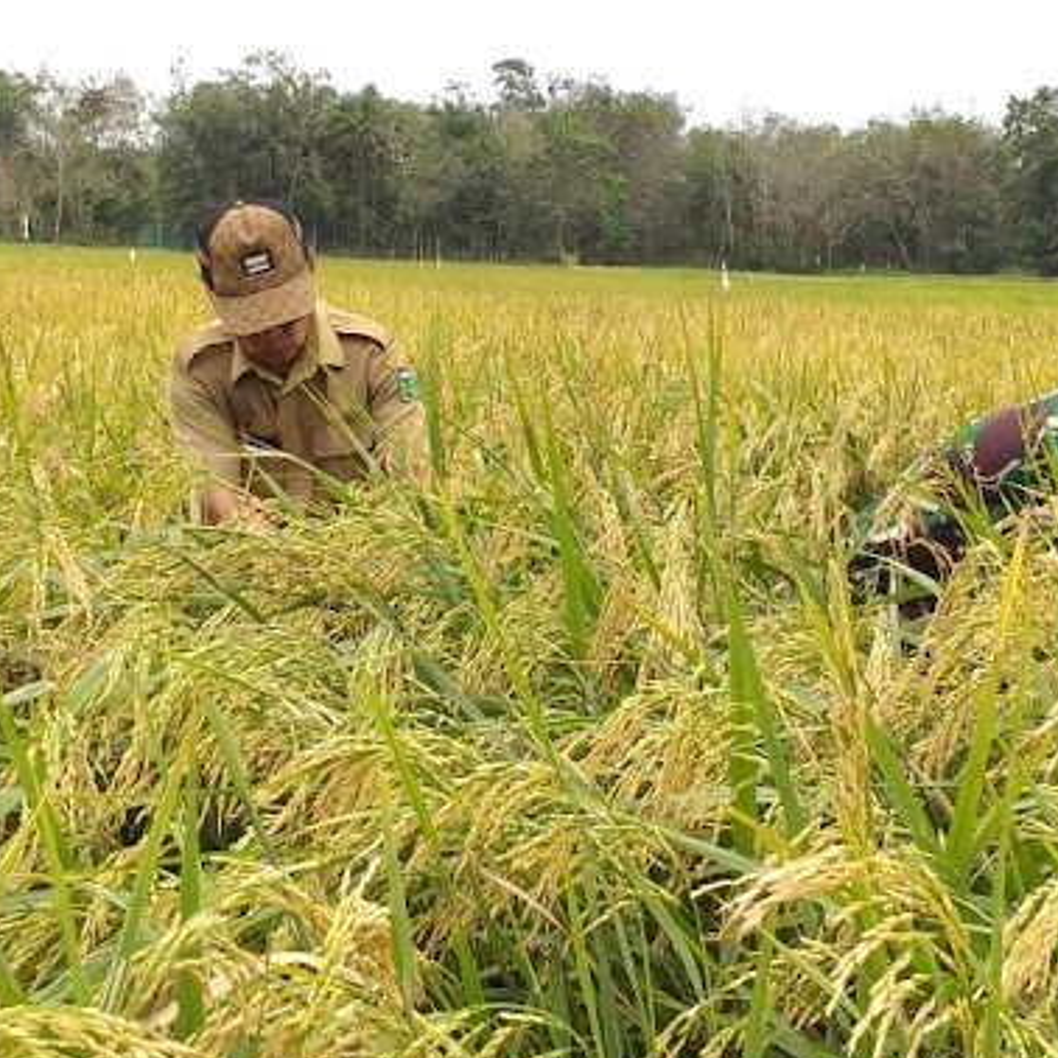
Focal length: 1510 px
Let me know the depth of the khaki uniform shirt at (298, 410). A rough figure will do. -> About 297 centimeters.
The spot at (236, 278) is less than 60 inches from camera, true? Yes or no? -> No.
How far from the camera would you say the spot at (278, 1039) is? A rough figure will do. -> About 99 centimeters.
